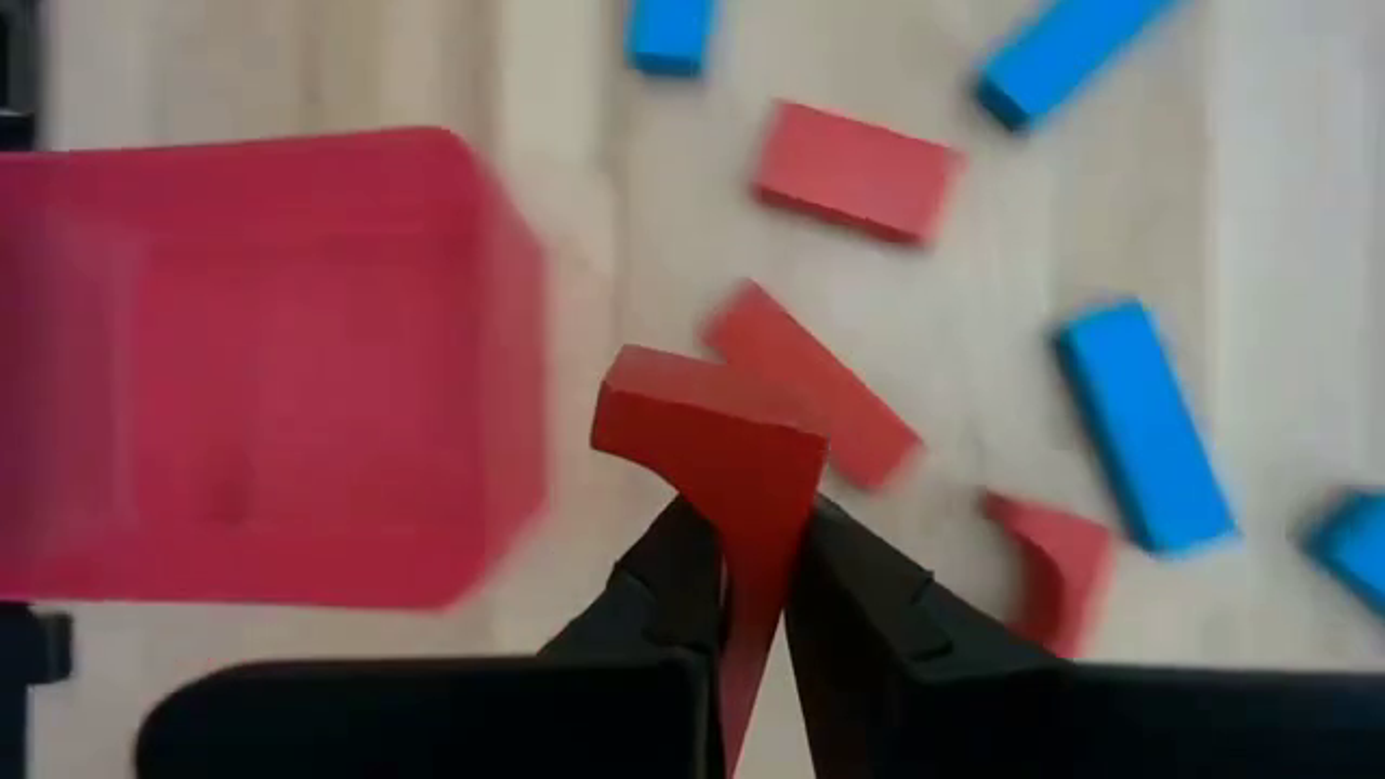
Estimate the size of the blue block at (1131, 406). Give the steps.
Actual size ≈ 7.6 cm
Edges: (1093, 313), (1191, 549)
Size in the image = √((1191 − 1093)² + (549 − 313)²) = 256 px
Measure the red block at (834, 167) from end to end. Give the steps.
Actual size ≈ 5.7 cm
Edges: (765, 146), (941, 200)
Size in the image = √((941 − 765)² + (200 − 146)²) = 184 px
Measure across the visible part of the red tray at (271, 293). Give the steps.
Actual size ≈ 12.5 cm
Edges: (272, 141), (272, 600)
Size in the image = 600 − 141 = 459 px
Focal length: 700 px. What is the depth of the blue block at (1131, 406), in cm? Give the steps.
Depth = focal length × actual size ÷ size in the image = 700 × 7.6 ÷ 256 = 20.8 cm
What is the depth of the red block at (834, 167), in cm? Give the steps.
Depth = focal length × actual size ÷ size in the image = 700 × 5.7 ÷ 184 = 21.7 cm
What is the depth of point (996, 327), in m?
0.23
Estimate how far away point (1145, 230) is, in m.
0.22
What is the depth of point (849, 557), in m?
0.08
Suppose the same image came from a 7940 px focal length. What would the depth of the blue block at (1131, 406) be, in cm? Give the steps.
Depth = focal length × actual size ÷ size in the image = 7940 × 7.6 ÷ 256 = 235.7 cm
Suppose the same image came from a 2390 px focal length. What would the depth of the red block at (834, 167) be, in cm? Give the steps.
Depth = focal length × actual size ÷ size in the image = 2390 × 5.7 ÷ 184 = 74.0 cm
